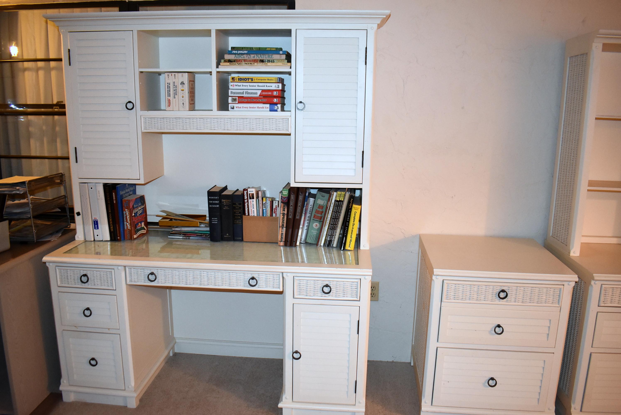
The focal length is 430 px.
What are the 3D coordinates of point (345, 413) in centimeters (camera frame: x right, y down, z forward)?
(17, 99, 204)

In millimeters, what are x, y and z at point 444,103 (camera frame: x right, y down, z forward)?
(696, -537, 2211)

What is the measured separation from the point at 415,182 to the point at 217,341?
1510mm

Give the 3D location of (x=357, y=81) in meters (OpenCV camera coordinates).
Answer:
(0.21, -0.57, 1.94)

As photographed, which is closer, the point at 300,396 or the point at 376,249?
the point at 300,396

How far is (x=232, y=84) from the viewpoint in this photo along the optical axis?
2.03 metres

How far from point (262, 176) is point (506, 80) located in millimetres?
1368

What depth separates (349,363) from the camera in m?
1.97

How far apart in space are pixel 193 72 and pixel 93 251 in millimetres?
983

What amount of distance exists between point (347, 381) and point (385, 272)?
67 cm

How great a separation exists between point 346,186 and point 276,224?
1.40 feet

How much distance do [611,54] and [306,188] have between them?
64.5 inches

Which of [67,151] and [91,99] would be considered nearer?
[91,99]

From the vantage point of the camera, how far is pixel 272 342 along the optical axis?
256 cm

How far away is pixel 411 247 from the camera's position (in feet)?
7.84

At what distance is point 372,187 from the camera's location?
2336 mm

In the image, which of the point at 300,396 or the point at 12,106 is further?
the point at 12,106

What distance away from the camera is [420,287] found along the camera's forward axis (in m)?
2.30

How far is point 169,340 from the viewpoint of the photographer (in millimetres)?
2566

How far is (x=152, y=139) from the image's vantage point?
2.22 m

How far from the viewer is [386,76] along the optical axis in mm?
2205
